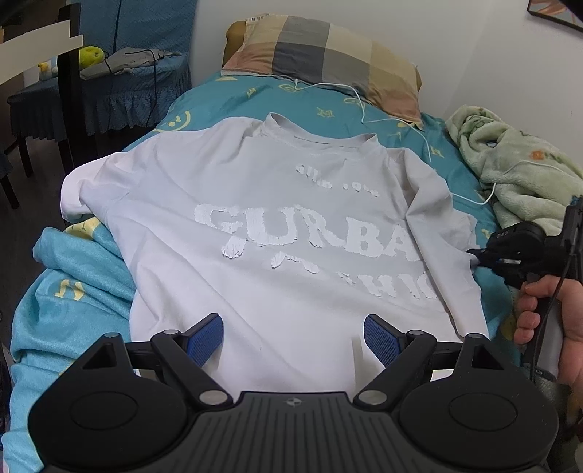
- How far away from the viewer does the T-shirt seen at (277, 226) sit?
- 280 mm
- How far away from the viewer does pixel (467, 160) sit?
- 645 mm
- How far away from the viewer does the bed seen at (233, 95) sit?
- 530 mm
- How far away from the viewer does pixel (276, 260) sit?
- 213 mm
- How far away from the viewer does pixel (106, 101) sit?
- 659 mm
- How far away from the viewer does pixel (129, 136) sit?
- 853 mm
